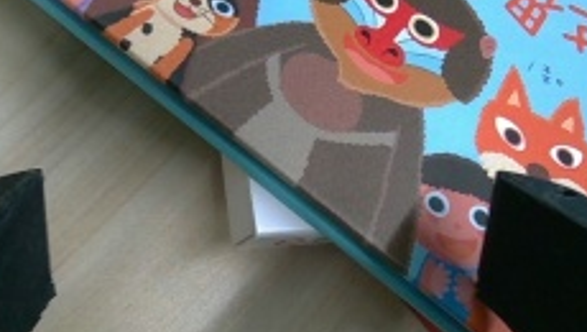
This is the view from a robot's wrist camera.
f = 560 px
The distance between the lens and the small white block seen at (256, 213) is 113mm.
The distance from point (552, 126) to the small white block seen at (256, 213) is 73mm.
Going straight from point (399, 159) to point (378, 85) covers 17mm.
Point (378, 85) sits 123mm from the camera.
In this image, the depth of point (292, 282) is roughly 133mm.
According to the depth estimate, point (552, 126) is 136mm from the camera.
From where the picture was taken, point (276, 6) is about 120mm away.
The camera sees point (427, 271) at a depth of 113mm.
